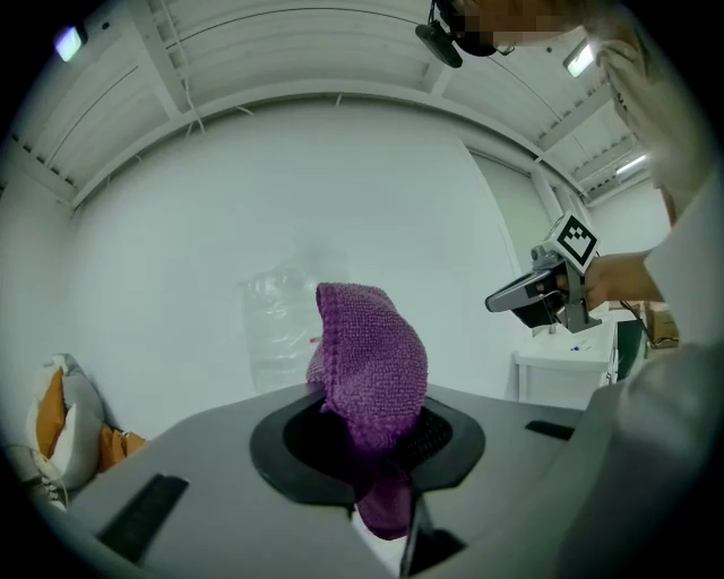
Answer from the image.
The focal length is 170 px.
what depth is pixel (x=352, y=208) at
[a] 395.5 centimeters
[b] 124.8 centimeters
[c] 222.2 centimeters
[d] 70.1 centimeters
[d] 70.1 centimeters
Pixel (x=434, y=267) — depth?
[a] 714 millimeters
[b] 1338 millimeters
[a] 714 millimeters
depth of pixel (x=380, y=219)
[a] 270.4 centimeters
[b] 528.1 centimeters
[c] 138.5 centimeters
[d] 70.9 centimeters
[d] 70.9 centimeters
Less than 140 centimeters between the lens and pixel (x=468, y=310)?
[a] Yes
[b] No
[a] Yes
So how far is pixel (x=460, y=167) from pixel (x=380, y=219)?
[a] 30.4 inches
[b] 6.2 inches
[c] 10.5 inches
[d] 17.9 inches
[a] 30.4 inches
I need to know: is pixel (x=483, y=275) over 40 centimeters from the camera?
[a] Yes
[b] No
[a] Yes
